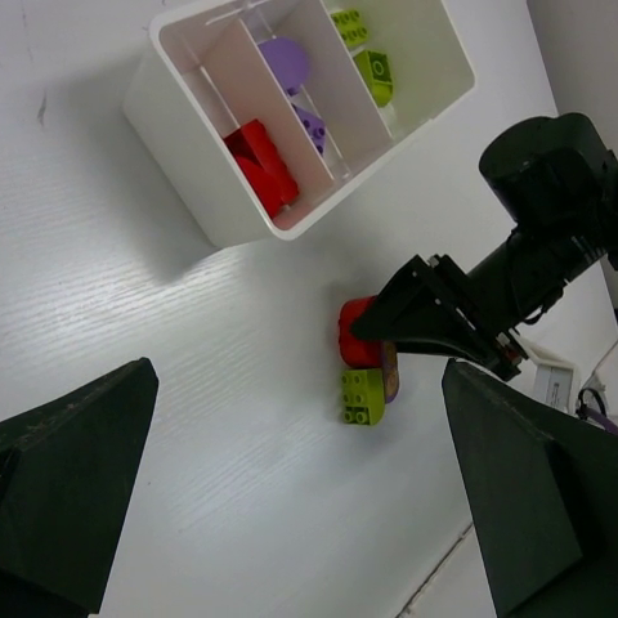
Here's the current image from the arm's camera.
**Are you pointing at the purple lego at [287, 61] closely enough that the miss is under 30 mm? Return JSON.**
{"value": false}

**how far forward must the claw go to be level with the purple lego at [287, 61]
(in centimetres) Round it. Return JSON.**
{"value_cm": 32}

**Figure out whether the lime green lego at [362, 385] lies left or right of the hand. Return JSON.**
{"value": "right"}

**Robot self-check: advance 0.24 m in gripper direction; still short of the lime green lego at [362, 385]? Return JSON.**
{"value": false}

